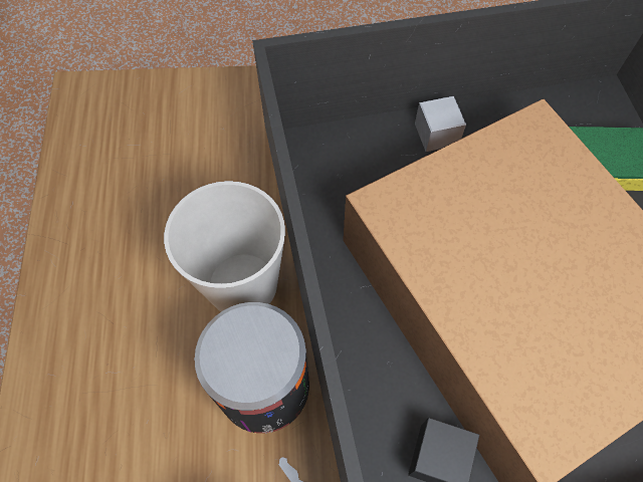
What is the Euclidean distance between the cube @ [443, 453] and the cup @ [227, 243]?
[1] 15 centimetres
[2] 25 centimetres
2
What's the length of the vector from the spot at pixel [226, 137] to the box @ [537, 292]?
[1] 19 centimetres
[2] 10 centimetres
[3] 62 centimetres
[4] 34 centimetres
4
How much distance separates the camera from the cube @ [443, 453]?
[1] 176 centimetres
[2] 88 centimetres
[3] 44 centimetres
3
